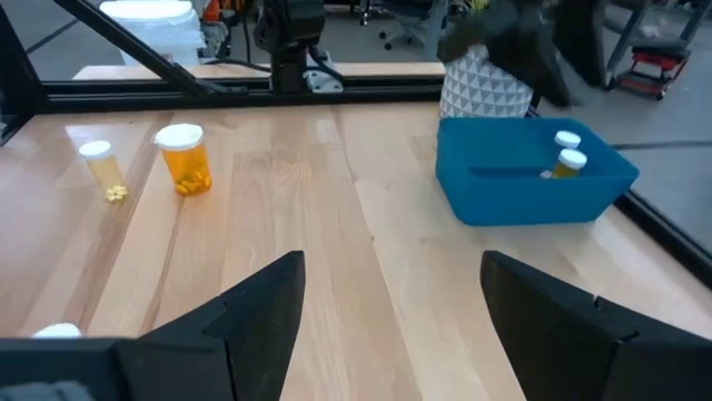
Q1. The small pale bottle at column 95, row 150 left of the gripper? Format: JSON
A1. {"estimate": true}

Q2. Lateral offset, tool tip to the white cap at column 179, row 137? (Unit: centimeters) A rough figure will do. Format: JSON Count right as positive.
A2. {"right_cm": -19}

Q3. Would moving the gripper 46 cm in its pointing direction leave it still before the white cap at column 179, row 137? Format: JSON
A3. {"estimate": false}

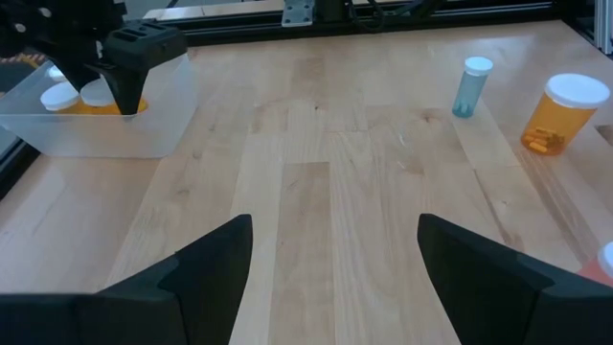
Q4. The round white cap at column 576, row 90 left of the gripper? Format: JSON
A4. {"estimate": false}

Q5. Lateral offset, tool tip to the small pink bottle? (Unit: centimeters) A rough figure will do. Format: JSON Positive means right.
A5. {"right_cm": 16}

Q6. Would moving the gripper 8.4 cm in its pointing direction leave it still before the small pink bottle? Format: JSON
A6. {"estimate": false}

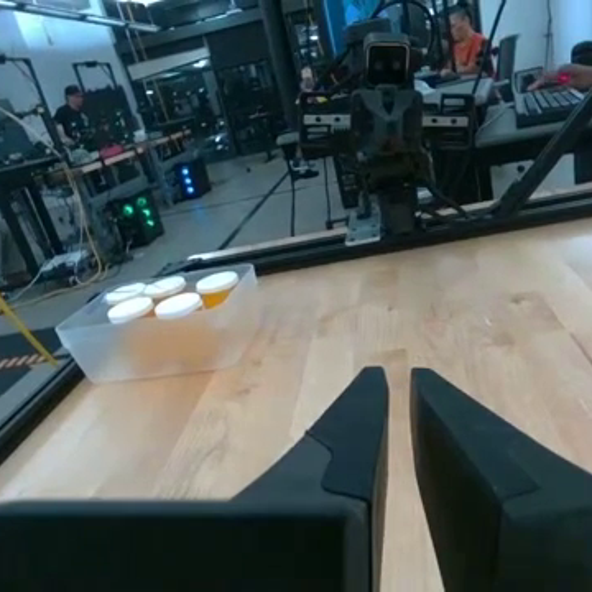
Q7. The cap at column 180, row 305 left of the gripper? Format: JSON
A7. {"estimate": true}

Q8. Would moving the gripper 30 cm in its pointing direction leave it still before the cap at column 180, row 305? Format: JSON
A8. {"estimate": true}

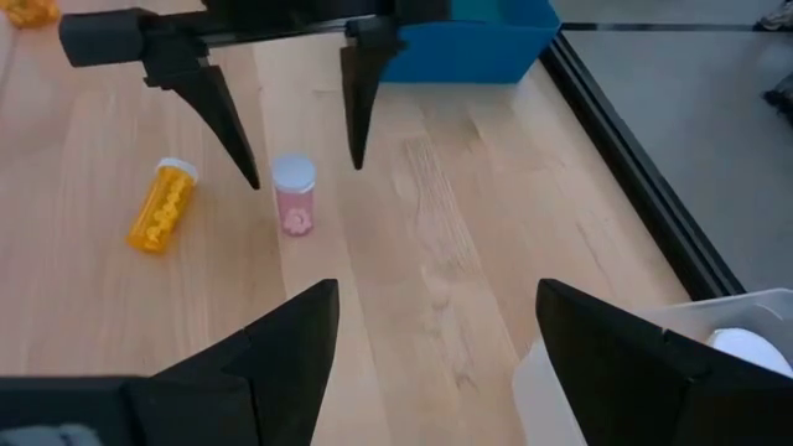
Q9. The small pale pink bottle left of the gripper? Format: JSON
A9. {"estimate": true}

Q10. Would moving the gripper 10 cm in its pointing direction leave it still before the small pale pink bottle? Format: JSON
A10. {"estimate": true}

